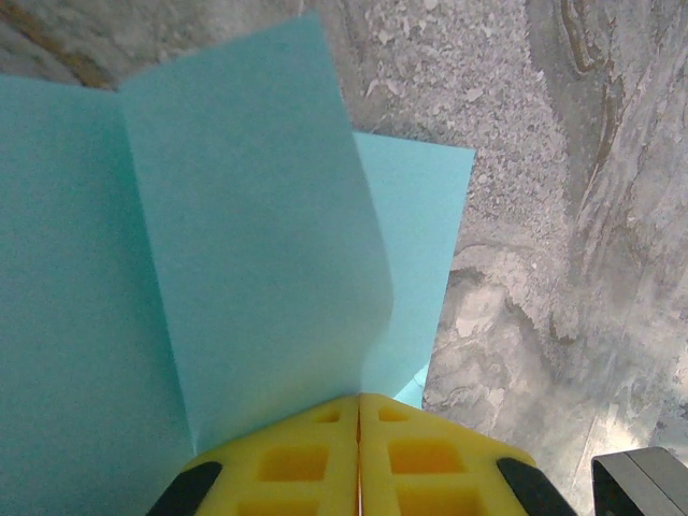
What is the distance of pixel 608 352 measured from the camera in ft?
0.762

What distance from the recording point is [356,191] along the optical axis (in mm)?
74

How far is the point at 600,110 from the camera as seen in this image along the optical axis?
14.0 cm

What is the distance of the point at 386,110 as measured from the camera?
77 mm

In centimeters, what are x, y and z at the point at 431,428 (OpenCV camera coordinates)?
(1.4, 2.9, 7.2)

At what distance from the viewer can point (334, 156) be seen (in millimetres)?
69

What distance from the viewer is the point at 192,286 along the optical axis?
60mm

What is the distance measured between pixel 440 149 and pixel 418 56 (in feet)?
0.063

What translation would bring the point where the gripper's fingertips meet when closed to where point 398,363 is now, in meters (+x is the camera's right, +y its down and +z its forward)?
(0.010, -0.010, 0.006)

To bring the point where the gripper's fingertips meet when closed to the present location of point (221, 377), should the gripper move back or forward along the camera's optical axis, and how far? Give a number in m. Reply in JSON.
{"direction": "back", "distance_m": 0.026}

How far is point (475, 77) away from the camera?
0.301 ft

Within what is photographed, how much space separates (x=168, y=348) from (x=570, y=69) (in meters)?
0.126

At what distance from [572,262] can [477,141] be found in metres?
0.088

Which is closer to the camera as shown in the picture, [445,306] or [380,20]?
[380,20]

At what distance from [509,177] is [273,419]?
8.4cm

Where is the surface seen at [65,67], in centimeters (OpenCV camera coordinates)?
(-3.1, -2.1, 4.5)

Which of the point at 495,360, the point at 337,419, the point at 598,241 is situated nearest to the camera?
the point at 337,419

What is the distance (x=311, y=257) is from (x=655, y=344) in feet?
1.169

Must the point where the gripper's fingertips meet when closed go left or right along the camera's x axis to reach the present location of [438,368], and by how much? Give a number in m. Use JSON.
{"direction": "right", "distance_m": 0.023}

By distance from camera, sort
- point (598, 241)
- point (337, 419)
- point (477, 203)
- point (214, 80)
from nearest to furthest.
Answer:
point (214, 80), point (337, 419), point (477, 203), point (598, 241)

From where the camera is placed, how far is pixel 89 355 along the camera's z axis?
5.4cm

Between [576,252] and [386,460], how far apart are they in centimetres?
13.0

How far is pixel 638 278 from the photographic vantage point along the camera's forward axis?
0.234 m

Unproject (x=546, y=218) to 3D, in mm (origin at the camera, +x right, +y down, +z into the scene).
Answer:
(63, -13, 134)

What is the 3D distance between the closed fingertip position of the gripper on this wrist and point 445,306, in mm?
36

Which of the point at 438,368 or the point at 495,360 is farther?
the point at 495,360
